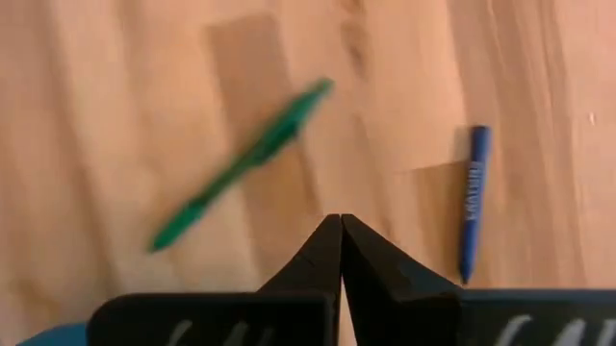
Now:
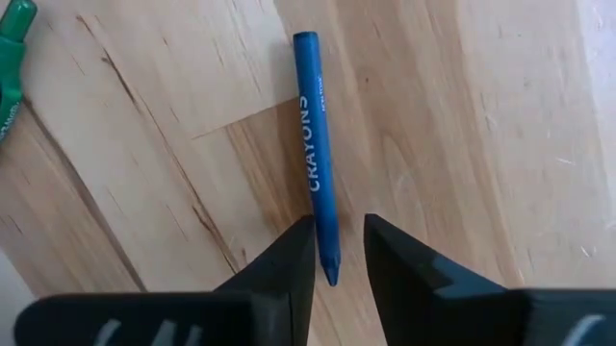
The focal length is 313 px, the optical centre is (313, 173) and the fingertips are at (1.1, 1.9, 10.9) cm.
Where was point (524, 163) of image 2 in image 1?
[602, 221]
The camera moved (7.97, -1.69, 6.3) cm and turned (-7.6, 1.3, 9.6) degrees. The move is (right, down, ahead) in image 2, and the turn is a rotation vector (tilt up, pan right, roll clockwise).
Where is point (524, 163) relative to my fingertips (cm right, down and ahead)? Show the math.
In image 1: (602, 221)
Lens distortion: small
With the camera's turn undone = (602, 221) rotated by (7.6, -1.3, -9.6) degrees = (589, 132)
Parallax in x = 589 - 524 = 65 px
Pixels from centre = 589 - 313 = 276 px
Depth = (focal length * move right - pixels from centre * move ahead) / parallax = (313 * 7.97 - 276 * 6.3) / 65 = (2494.61 - 1738.8) / 65 = 755.81 / 65 = 11.6 cm
Right of the camera = (x - centre x) * depth / focal length = (524 - 313) * 11.6 / 313 = 7.8 cm
Down from the camera = (y - centre y) * depth / focal length = (163 - 173) * 11.6 / 313 = -0.4 cm
Offset = (right, down, depth) - fingertips = (7.8, -0.4, 11.6) - (1.1, 1.9, 10.9) = (6.7, -2.3, 0.7) cm
Would closing now pinch that exact spot? no
